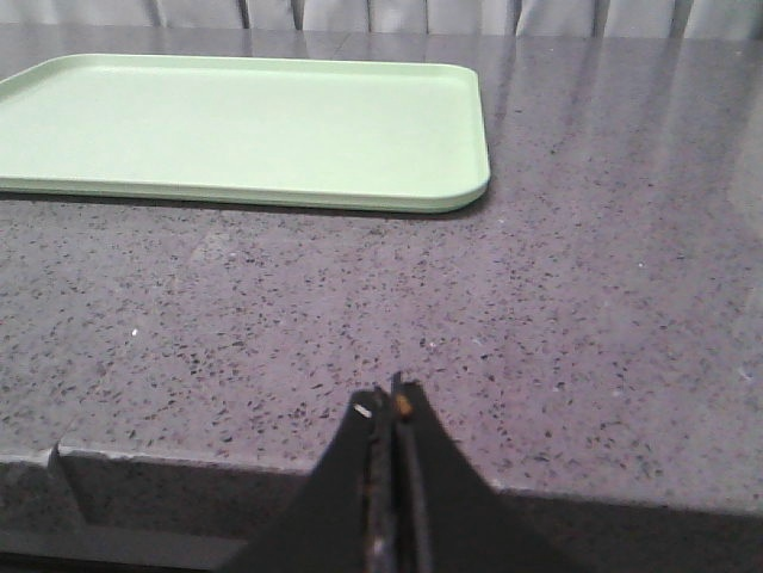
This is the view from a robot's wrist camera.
Question: Horizontally speaking, is the light green tray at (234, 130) right of the tool tip?
Answer: No.

Question: Along the gripper's pointing direction, would the light green tray lie beyond a 200 mm advance?
Answer: Yes.

